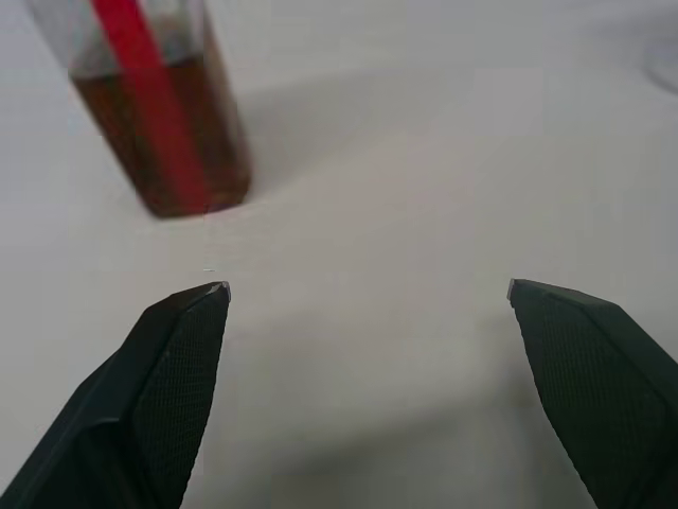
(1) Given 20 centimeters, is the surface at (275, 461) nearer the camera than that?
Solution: Yes.
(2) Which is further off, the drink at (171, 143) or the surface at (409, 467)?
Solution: The drink at (171, 143), I'd say.
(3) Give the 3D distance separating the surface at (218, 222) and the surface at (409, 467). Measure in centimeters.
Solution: It's about 11.5 centimeters.
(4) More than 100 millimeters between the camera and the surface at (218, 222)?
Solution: Yes.
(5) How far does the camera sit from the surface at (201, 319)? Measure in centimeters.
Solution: It's about 8.4 centimeters away.
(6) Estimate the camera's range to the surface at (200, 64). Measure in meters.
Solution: The depth is 0.131 meters.
